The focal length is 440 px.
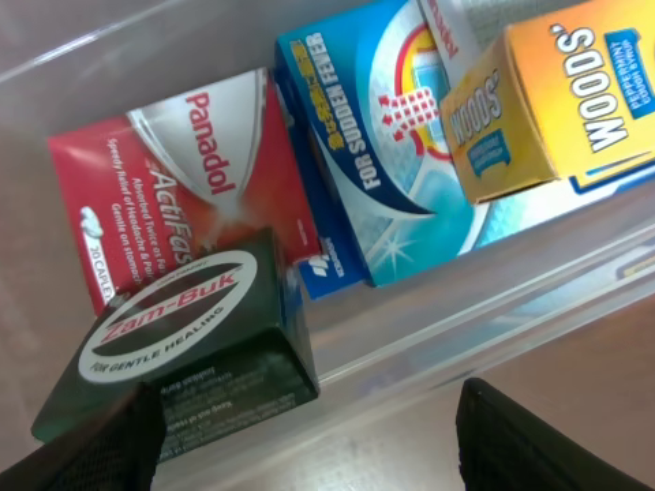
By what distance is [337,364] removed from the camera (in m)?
0.19

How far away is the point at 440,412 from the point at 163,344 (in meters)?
0.13

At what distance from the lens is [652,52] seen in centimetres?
11.0

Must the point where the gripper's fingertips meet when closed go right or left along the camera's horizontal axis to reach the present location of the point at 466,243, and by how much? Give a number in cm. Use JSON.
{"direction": "right", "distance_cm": 5.6}

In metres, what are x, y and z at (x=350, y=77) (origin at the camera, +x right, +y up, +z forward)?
(0.008, 0.060, 0.158)

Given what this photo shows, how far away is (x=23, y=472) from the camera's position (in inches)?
2.28

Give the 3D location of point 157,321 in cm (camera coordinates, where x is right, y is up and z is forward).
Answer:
(-4.5, -2.0, 11.4)

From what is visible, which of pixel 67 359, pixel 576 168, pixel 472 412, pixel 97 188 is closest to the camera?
pixel 472 412

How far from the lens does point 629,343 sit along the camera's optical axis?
195mm

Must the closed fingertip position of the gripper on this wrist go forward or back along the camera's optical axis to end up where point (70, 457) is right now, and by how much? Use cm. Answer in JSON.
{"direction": "back", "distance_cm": 3.3}

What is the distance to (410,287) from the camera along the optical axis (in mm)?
192

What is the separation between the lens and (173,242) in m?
0.15

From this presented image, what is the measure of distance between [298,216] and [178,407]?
82 millimetres

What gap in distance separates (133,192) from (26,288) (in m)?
0.08

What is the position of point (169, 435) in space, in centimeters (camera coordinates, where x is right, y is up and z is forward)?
(-3.6, -4.3, 9.7)

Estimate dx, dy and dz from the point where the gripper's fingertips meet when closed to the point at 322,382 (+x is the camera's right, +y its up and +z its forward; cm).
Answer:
(0.5, -2.4, 9.1)

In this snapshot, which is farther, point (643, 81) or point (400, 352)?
point (400, 352)

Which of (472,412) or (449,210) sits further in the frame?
(449,210)

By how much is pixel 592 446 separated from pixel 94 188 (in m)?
0.22

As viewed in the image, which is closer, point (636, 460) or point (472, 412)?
point (472, 412)

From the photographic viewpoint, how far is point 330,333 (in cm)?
18.9

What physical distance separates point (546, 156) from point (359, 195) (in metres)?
0.07

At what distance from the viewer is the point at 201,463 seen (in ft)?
0.59

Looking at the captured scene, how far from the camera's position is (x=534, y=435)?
6.8 centimetres

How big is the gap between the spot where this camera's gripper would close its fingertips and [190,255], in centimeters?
7.7

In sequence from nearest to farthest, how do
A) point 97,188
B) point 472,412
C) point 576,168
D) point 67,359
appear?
point 472,412 < point 576,168 < point 97,188 < point 67,359

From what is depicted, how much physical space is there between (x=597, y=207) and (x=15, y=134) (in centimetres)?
26.1
